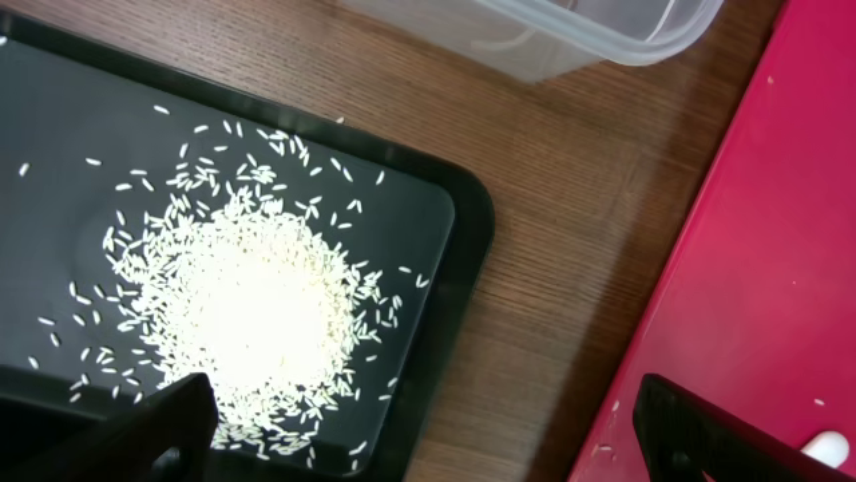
<question>Should the TCP slide left or right to align with the shallow black tray at [459, 220]?</question>
<answer>right</answer>
<question>Is the target, the red serving tray at [746, 330], left or right of where the fingers are?</question>
<answer>right</answer>
<question>How far must you still advance to be level with the red serving tray at [746, 330]?</question>
<answer>126 millimetres</answer>
<question>How much does the wrist need to advance for the fingertips to be even with the shallow black tray at [459, 220]?</question>
<answer>127 millimetres</answer>
